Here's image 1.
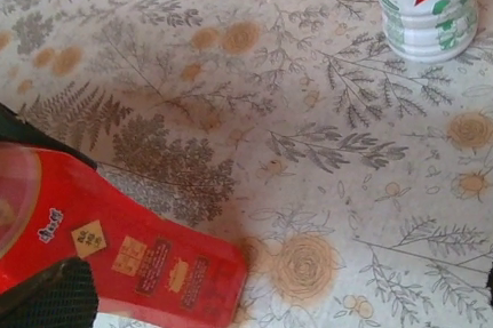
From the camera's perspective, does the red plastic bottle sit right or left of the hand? left
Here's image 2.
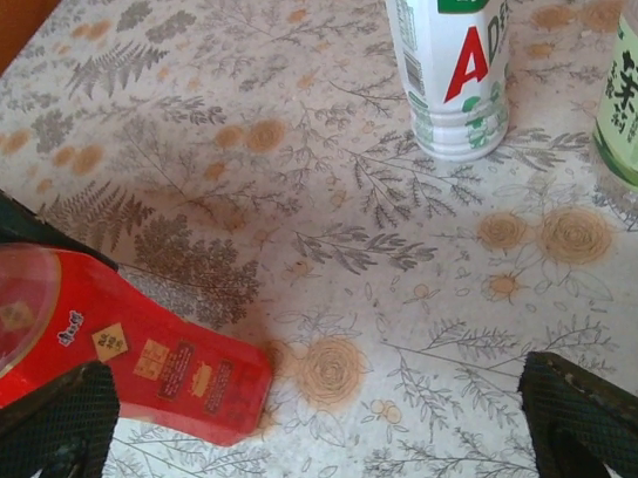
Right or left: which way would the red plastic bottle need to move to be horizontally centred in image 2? right
